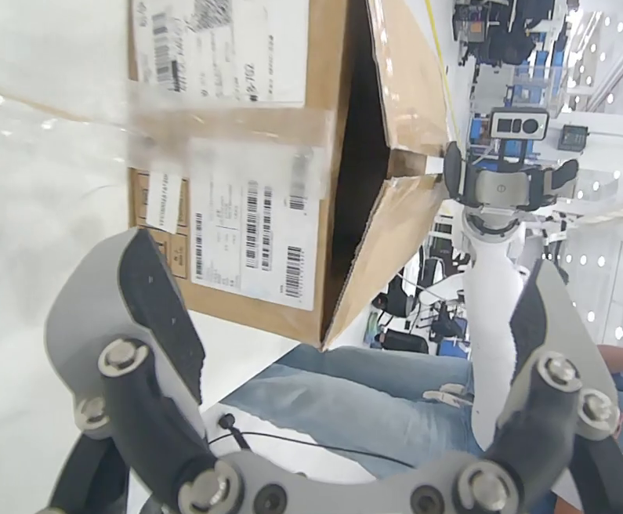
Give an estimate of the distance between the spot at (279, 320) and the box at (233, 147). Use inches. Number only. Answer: 4.5
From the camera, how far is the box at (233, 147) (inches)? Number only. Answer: 9.3
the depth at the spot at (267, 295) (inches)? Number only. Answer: 9.9
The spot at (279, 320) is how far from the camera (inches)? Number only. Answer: 9.9
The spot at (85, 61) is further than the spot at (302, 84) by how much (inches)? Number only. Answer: 1.4
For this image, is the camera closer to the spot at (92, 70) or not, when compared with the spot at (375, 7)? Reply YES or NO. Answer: NO.
